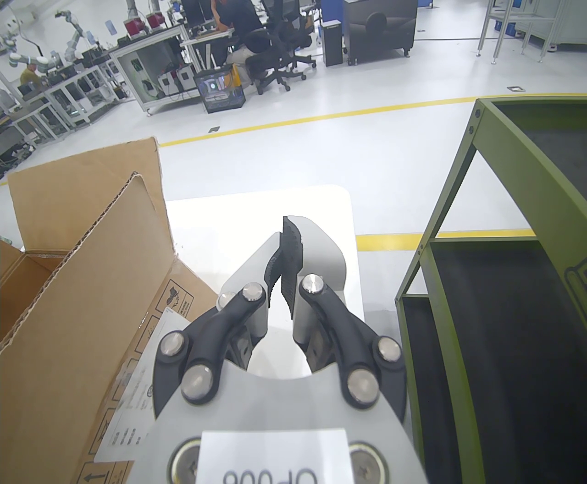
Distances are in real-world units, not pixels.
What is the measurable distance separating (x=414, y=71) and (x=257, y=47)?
5.956 feet

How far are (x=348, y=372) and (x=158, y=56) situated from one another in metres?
4.381

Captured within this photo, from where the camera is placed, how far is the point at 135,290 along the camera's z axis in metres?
0.171

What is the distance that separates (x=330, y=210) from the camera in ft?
1.450

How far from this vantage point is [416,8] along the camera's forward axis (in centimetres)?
220.2

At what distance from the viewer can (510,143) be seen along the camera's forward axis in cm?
23.3

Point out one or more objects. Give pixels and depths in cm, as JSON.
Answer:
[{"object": "green metal rack", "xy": [481, 228], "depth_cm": 98.4}]

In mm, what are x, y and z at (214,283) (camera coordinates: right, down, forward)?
(-124, 85, 402)

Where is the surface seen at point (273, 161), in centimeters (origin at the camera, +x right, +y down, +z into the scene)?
(-7.5, -60.3, 174.2)

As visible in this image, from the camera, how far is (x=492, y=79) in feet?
6.105

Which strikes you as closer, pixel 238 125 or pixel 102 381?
pixel 102 381

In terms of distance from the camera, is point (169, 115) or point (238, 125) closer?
point (238, 125)

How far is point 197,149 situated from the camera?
2165 millimetres

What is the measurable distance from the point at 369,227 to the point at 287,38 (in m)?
2.852

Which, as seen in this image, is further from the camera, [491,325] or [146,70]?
[146,70]

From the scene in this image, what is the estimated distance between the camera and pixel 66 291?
11.1cm

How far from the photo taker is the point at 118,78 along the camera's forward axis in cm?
410.8

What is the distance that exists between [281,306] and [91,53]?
5789 millimetres
